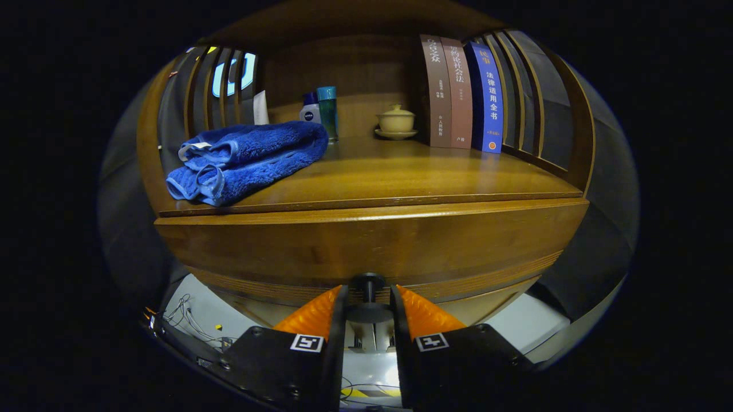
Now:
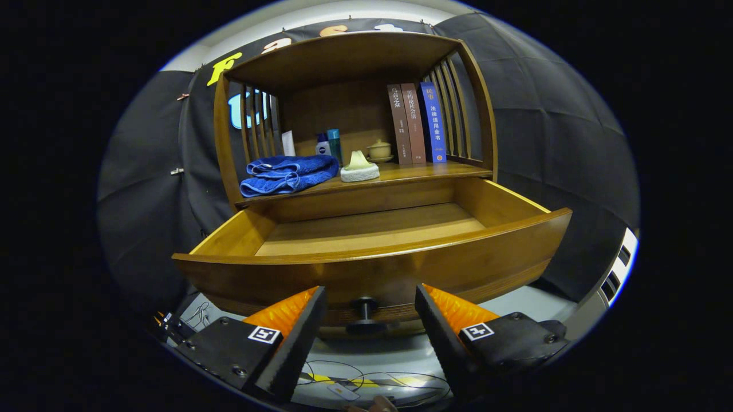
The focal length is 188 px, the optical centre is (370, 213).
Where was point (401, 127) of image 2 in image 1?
[440, 91]
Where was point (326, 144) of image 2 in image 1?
[315, 108]
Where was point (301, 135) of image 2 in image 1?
[281, 98]
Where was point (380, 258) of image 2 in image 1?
moved
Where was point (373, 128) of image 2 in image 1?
[388, 91]
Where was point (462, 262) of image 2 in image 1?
moved
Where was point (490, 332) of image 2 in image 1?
on the gripper
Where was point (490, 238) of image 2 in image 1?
moved
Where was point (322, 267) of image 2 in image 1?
moved
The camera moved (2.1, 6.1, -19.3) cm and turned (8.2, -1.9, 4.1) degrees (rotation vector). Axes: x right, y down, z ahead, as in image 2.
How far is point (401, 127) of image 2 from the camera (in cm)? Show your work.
In image 1: (440, 91)
Lens distortion: too large to triangulate
Depth ≈ 43.2 cm
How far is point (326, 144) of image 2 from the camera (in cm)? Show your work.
In image 1: (315, 108)
Lens distortion: too large to triangulate
Depth ≈ 53.8 cm
